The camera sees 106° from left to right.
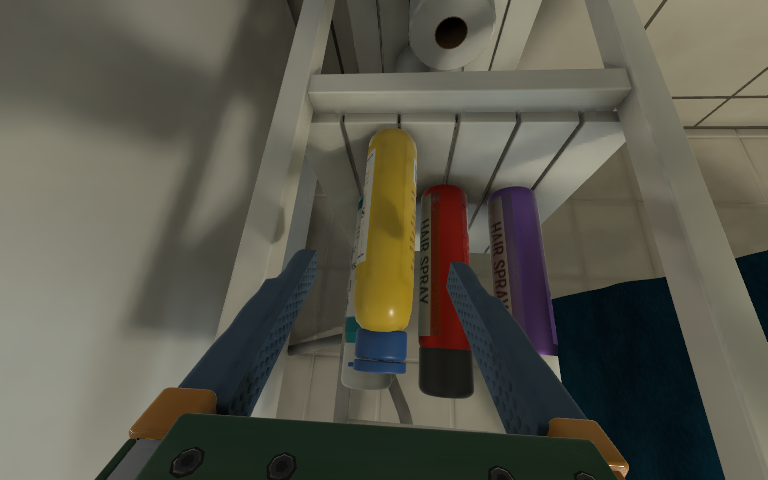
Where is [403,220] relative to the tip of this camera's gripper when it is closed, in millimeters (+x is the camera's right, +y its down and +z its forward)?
(15, -31, 48)

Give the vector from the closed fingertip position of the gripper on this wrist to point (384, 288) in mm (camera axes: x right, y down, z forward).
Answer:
(1, 16, 26)

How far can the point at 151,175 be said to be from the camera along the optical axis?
27.9cm

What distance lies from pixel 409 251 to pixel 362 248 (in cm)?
3.4

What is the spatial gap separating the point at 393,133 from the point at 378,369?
0.589ft

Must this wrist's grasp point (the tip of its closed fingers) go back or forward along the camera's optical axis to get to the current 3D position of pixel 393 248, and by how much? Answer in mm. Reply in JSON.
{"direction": "forward", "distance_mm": 36}

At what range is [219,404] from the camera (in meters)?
0.069

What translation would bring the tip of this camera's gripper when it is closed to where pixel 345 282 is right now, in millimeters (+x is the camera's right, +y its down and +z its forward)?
(-93, 86, 539)

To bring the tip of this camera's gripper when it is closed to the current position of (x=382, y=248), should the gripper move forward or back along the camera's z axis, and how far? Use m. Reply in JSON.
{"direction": "forward", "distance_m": 0.036}

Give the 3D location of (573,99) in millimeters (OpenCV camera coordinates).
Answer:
(145, -107, 223)

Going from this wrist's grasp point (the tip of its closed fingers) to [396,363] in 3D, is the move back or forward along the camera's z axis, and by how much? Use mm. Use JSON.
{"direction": "forward", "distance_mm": 28}

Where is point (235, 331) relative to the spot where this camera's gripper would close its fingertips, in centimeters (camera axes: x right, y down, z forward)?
(-4.7, 1.3, -7.5)

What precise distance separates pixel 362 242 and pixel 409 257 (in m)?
0.036

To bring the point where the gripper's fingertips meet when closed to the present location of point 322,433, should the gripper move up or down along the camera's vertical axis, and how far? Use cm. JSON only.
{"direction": "down", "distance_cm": 1.9}

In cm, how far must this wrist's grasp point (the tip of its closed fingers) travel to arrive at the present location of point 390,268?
3.1

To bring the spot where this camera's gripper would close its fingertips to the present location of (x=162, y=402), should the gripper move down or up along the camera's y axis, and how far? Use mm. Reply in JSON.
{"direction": "down", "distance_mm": 19}

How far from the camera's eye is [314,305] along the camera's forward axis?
69.2 cm

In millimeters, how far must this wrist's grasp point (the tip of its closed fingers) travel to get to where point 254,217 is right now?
94

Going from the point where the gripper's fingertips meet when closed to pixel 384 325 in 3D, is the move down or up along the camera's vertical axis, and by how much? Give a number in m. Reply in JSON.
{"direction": "down", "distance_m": 0.041}

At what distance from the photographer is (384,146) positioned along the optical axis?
236mm
